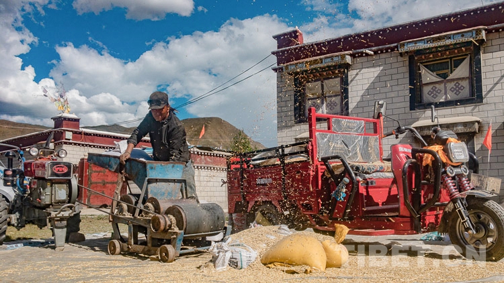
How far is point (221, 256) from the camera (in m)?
4.836
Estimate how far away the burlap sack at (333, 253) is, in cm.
476.6
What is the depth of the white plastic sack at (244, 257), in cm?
482.8
